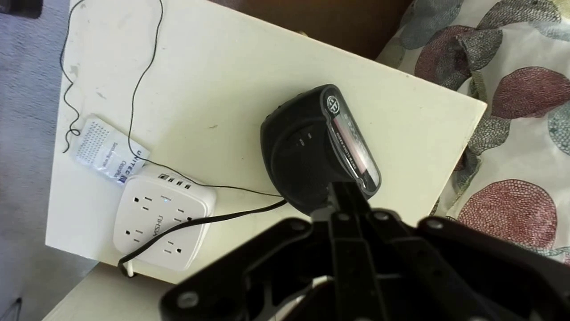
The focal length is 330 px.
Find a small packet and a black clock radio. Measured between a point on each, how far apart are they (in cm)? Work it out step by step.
Small packet: pixel (103, 153), depth ≈ 38.6 cm
Black clock radio: pixel (315, 152), depth ≈ 32.7 cm
Offset across the image ≈ 24.4 cm
Depth offset = 38.6 - 32.7 = 5.9 cm
Straight-line distance = √(offset across the image² + depth offset²) = √(24.4² + 5.9²) = 25.1 cm
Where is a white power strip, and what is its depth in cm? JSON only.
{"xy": [165, 201], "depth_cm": 36.2}
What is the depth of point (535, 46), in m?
0.530
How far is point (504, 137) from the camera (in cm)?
47.1
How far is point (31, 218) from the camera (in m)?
1.206
